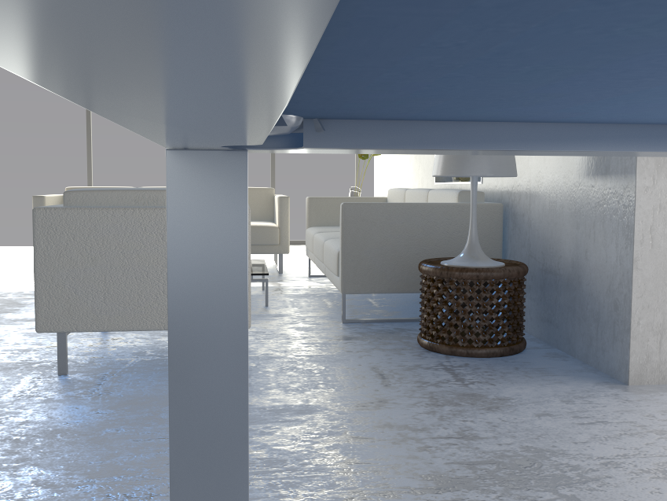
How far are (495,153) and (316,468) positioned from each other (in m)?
0.99

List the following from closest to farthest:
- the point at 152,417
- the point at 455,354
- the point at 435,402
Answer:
the point at 152,417 < the point at 435,402 < the point at 455,354

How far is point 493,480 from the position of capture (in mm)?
1614

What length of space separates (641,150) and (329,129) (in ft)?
1.35

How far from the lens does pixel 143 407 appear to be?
6.92 feet

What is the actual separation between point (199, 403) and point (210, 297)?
0.46 feet

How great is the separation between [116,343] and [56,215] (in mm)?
772

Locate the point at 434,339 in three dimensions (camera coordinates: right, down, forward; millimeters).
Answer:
(412, 361, 2846)

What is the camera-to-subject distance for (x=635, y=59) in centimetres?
45

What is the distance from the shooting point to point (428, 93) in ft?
2.03

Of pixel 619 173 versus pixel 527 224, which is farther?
pixel 527 224

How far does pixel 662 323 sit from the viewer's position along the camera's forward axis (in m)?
2.38

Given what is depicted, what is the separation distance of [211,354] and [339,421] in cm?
117

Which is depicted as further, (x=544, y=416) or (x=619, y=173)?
(x=619, y=173)

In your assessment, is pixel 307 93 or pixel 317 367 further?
pixel 317 367

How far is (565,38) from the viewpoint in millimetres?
386

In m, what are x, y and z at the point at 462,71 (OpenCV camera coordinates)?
(0.09, -0.13, 0.50)

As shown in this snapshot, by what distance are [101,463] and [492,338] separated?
1.61 meters

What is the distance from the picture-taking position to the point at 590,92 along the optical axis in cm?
61

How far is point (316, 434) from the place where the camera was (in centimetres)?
190

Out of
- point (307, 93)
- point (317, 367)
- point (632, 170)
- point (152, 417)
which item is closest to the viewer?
point (307, 93)

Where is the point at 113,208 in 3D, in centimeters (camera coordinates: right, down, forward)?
(-77, -15, 241)

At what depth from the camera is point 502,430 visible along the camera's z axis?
1.94 m
